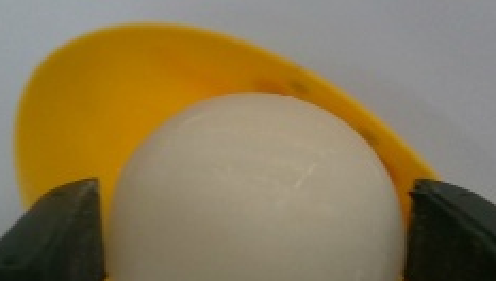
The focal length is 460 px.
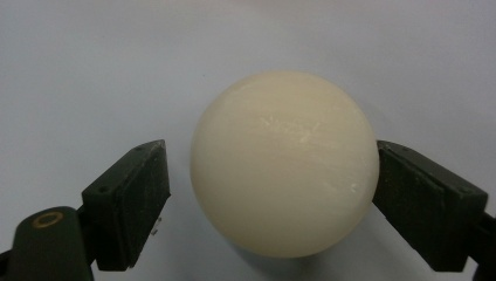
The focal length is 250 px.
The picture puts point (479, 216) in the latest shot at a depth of 6.2 cm.
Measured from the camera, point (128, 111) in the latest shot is 12.7 cm away.
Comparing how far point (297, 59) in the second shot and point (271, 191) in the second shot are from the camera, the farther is point (297, 59) in the second shot.
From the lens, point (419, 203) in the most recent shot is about 7.1 cm away.
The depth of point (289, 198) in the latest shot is 8.4 cm.
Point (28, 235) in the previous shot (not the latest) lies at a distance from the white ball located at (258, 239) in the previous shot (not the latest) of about 3.7 cm.
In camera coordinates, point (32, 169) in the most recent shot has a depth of 12.7 cm.
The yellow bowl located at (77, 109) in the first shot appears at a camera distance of 11.8 cm.
